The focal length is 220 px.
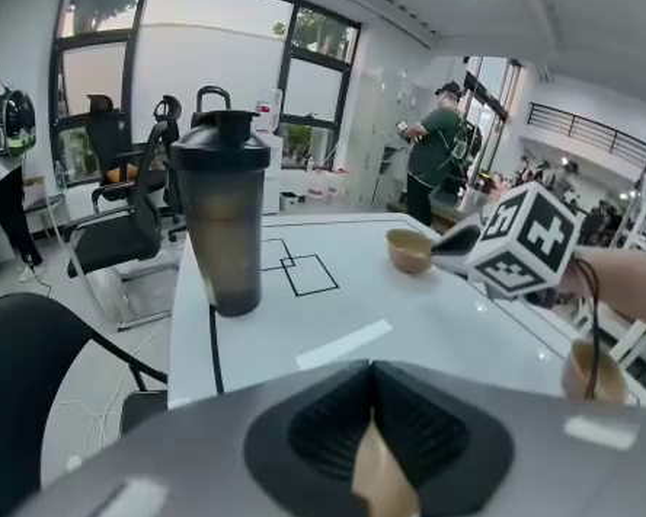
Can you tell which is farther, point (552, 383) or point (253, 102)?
point (253, 102)

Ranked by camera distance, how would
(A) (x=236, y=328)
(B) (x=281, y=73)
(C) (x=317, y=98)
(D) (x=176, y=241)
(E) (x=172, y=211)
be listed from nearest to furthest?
(A) (x=236, y=328) < (E) (x=172, y=211) < (D) (x=176, y=241) < (B) (x=281, y=73) < (C) (x=317, y=98)

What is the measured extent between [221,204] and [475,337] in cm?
35.4

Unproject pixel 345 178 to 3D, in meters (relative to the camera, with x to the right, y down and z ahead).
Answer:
(0.290, -1.112, 2.924)

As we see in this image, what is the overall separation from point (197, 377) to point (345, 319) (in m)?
0.180

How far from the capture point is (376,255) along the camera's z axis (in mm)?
425

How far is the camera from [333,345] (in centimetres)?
24.5

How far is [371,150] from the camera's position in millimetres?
2565

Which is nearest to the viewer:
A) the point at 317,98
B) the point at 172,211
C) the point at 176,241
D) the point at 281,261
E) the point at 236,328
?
the point at 236,328

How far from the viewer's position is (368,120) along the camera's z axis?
7.783 feet

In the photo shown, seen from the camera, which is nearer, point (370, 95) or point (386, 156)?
point (370, 95)

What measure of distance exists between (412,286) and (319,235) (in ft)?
0.728

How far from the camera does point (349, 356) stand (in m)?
0.234

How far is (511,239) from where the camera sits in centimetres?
12.8

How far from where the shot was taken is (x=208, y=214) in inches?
7.46

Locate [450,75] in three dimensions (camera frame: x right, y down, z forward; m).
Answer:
(2.150, -3.363, 2.796)

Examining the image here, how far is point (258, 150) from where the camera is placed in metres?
0.179

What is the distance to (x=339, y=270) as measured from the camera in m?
0.372

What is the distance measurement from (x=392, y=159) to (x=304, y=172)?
1237mm

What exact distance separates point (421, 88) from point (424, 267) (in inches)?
127.55

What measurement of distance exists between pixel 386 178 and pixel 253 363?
3.128 meters

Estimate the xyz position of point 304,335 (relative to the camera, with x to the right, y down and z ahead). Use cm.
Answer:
(-2.3, 9.0, 25.4)
